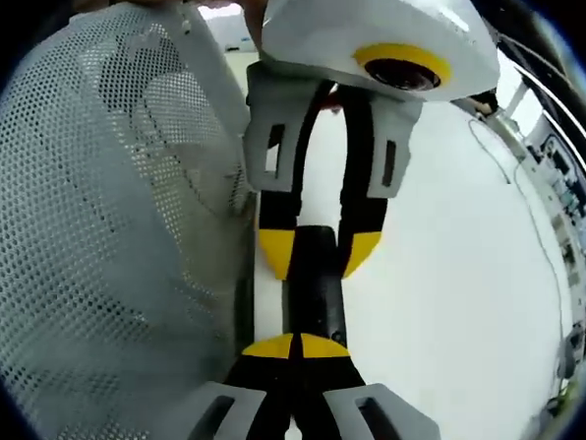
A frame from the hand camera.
For my depth test, please say which of pixel column 427, row 191 and pixel column 415, row 243 is the farther object.
pixel column 427, row 191

Measured from the camera, is pixel column 419, row 362 farther than pixel column 265, row 87? True or false?
True.

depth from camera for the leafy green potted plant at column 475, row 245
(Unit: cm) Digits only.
Leafy green potted plant not found.

